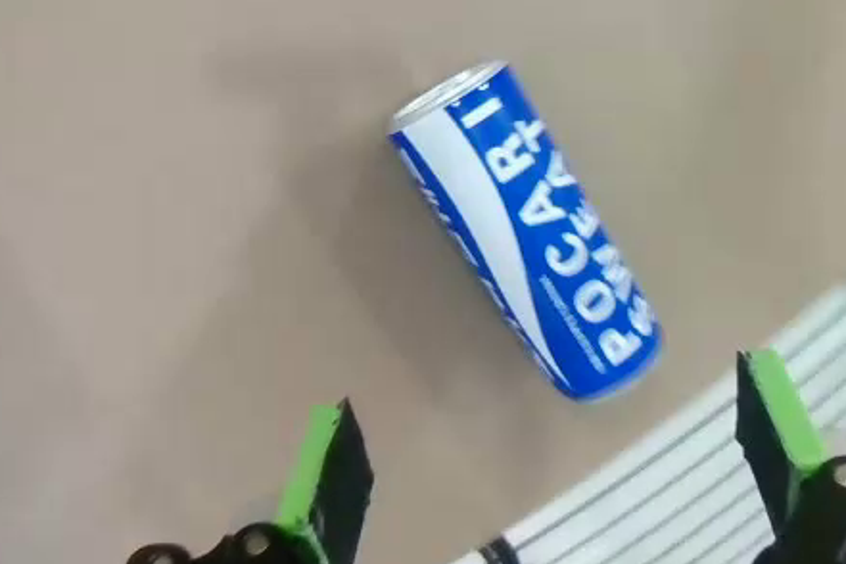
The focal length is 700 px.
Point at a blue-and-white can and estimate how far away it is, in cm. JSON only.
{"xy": [474, 144], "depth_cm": 23.5}
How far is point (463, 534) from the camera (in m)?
0.294
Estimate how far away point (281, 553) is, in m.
0.095
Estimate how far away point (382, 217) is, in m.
0.272
